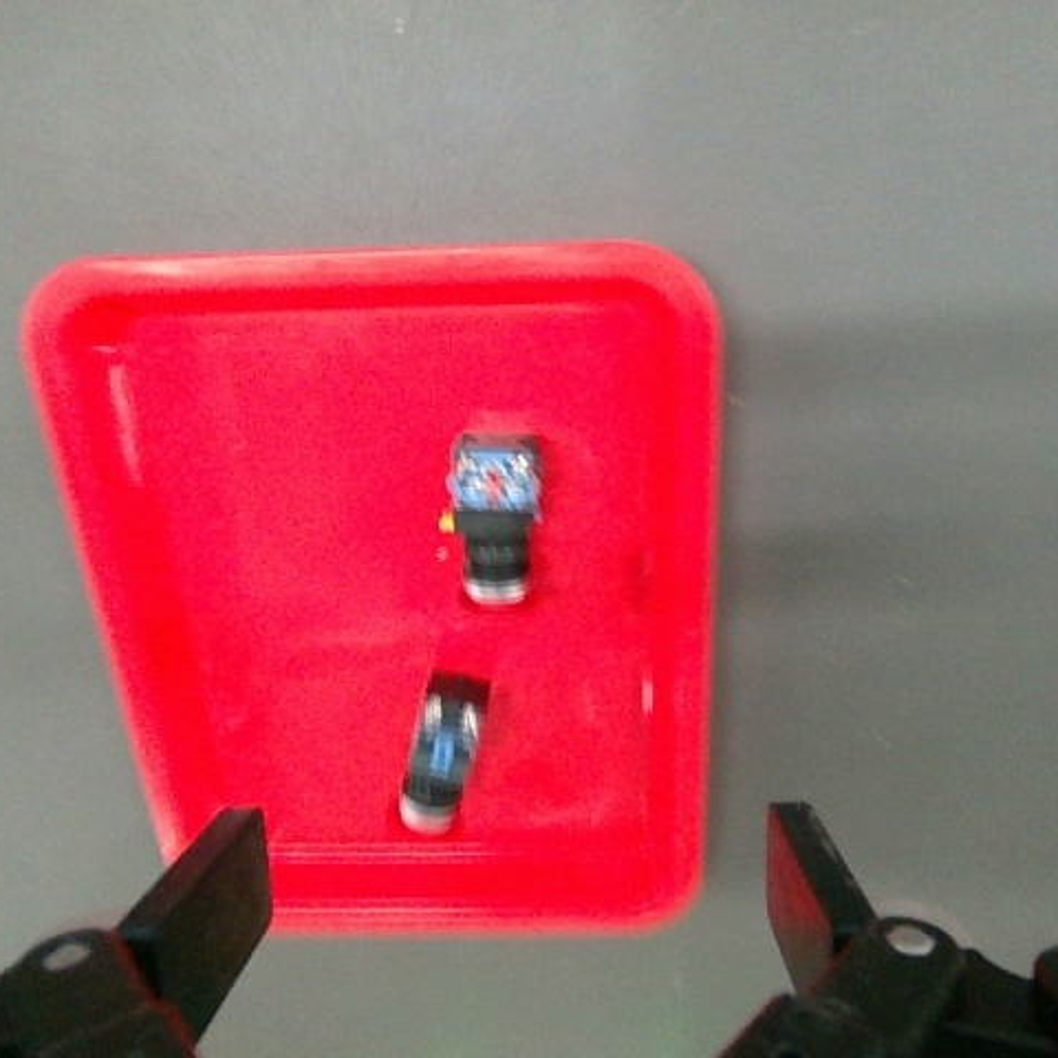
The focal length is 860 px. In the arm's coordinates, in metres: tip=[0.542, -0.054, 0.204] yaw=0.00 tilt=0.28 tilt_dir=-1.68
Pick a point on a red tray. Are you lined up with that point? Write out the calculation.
Red tray: pixel (256, 417)
Spot straight below the gripper: (565, 505)
Gap right in the picture ≈ -0.126 m
Gap up in the picture ≈ 0.040 m
Picture right, in the arm's axes = (cos(yaw), sin(yaw)) = (cos(0.00), sin(0.00)) = (1.000, 0.000)
Picture up, in the arm's axes = (-sin(yaw), cos(yaw)) = (0.000, 1.000)
Move = gap right · picture right + gap up · picture up = -0.126 · (1.000, 0.000) + 0.040 · (0.000, 1.000) = (-0.126, 0.040) m
Target = tip + move = (0.542, -0.054) + (-0.126, 0.040) = (0.416, -0.014) m
Distance to move = √((-0.126)² + 0.040²) = 0.132 m
Lined up (within 0.02 m)? 0.132 ≥ 0.02, so no
